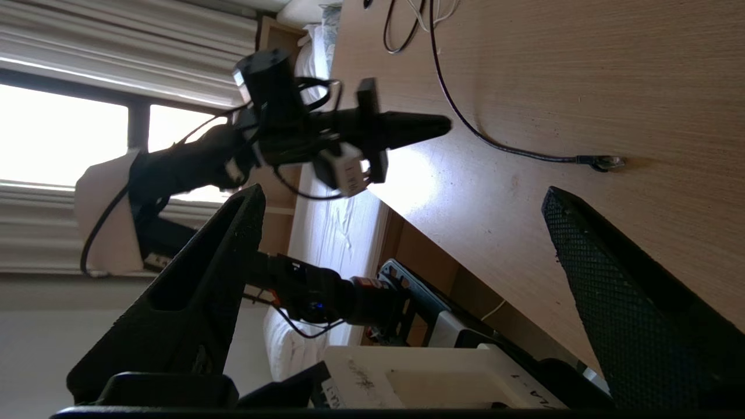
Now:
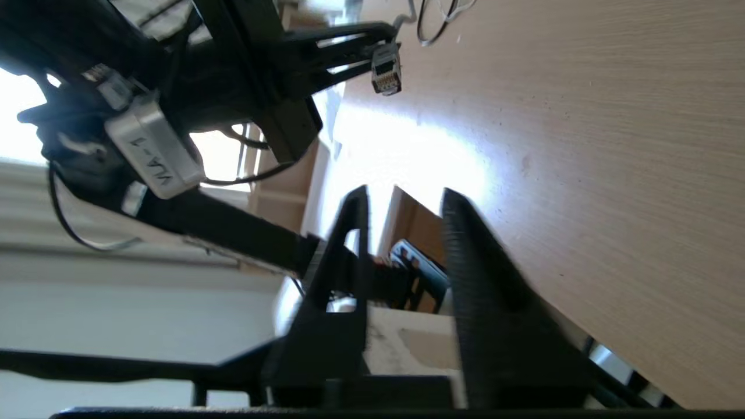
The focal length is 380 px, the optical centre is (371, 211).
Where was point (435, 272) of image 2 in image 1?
[425, 292]
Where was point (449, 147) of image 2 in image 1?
[434, 163]
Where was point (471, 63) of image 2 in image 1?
[453, 76]
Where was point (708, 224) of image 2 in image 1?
[715, 254]
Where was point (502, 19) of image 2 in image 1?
[482, 31]
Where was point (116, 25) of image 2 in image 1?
moved
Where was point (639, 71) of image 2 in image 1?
[630, 87]
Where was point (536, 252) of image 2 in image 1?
[531, 278]
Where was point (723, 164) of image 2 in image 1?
[728, 190]
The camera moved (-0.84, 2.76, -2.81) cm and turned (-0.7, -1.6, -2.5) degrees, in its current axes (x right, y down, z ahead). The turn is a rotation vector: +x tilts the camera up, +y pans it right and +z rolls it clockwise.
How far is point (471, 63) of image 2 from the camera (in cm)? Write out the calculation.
Match in image 1: (453, 76)
Lens distortion: small
With the camera's turn undone = (453, 76) rotated by (0.7, 1.6, 2.5) degrees = (471, 74)
Disparity in y = 74 − 63 = 11 px
Pixels from centre = 74 − 211 = -137 px
Depth = (focal length × move down − pixels from centre × move ahead) / disparity = (380 × 2.76 − (-137) × (-2.81)) / 11 = (1048.8 − 384.97) / 11 = 663.83 / 11 = 60.3 cm
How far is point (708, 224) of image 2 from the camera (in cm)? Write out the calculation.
Match in image 1: (715, 254)
Lens distortion: small
With the camera's turn undone = (715, 254) rotated by (0.7, 1.6, 2.5) degrees = (732, 266)
Disparity in y = 266 − 224 = 42 px
Pixels from centre = 266 − 211 = 55 px
Depth = (focal length × move down − pixels from centre × move ahead) / disparity = (380 × 2.76 − 55 × (-2.81)) / 42 = (1048.8 − (-154.55)) / 42 = 1203.35 / 42 = 28.7 cm
